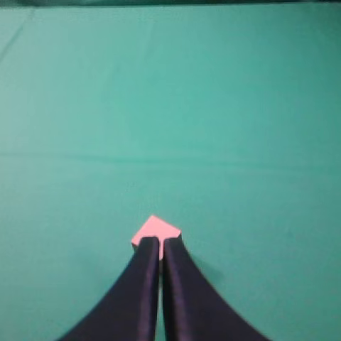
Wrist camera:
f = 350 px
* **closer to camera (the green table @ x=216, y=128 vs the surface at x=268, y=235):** The surface at x=268, y=235
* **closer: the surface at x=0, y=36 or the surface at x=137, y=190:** The surface at x=137, y=190
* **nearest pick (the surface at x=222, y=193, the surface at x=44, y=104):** The surface at x=222, y=193
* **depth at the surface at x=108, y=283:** 28.4cm
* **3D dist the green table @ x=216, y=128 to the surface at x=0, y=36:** 31.0cm
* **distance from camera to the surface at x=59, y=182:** 33.2cm
